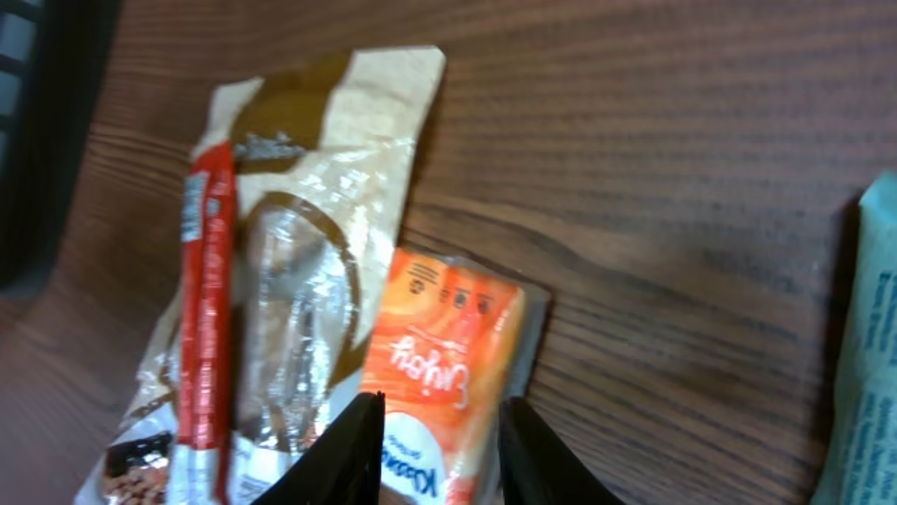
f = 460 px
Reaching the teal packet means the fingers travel 85 mm to the right, 11 mm down and 6 mm back.
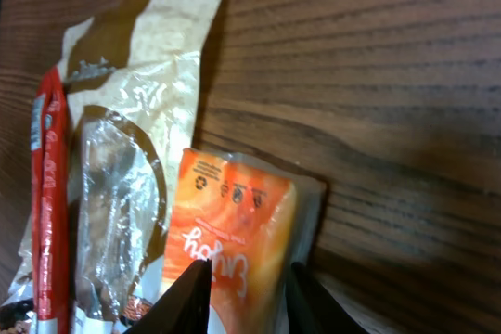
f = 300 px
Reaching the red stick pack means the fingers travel 105 mm to the left, 32 mm up and 81 mm forward.
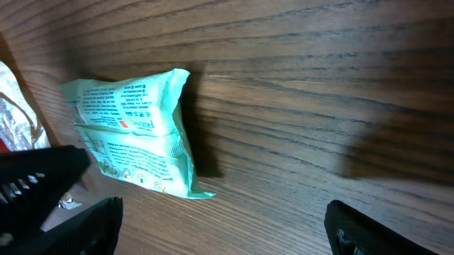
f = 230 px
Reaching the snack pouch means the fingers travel 56 mm to the left, 26 mm up and 48 mm forward.
